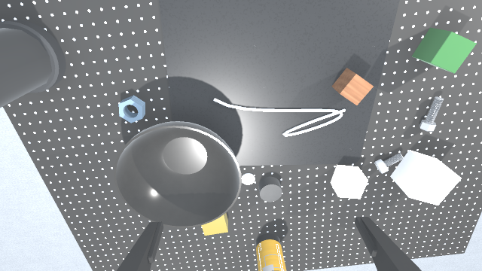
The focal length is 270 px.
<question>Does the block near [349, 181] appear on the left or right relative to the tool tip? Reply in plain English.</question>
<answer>The lateral correction needed for the block near [349, 181] is to the right.</answer>
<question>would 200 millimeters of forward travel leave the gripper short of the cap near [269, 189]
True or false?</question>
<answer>True</answer>
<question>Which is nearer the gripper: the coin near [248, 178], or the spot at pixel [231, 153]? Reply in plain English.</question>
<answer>Measured against the coin near [248, 178] and the spot at pixel [231, 153], the gripper tips sit closer to the spot at pixel [231, 153].</answer>
